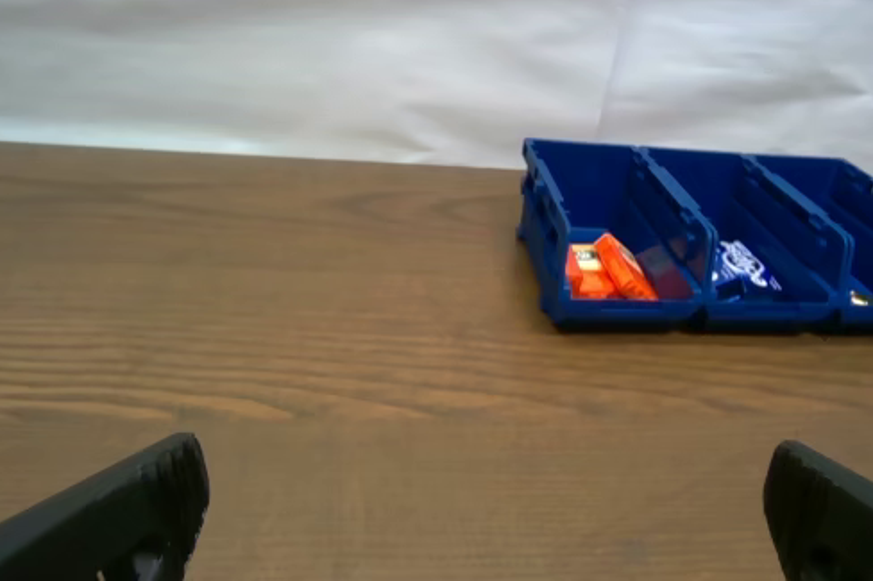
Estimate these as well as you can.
Where is the blue tray seen at (841, 238) left-right relative to the gripper fingers, and how far in cm? Roughly is fine.
Answer: Right 23 centimetres
Still short of the blue tray seen at (841, 238) after the jaws advance 50 centimetres straight ahead? True or false?
Answer: False
